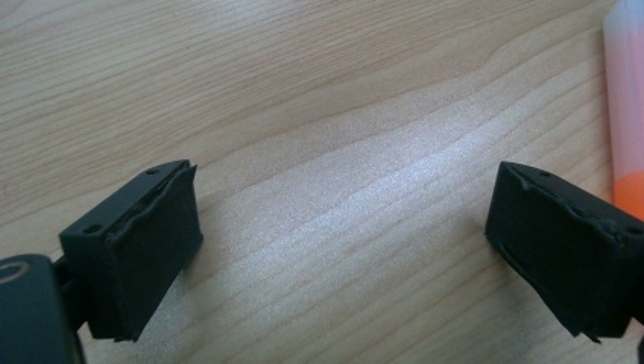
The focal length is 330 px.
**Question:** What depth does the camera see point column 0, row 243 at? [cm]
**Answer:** The z-distance from the camera to point column 0, row 243 is 9.7 centimetres.

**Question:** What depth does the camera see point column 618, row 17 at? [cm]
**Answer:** The z-distance from the camera to point column 618, row 17 is 12.5 centimetres.

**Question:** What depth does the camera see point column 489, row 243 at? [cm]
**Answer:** The z-distance from the camera to point column 489, row 243 is 9.9 centimetres.

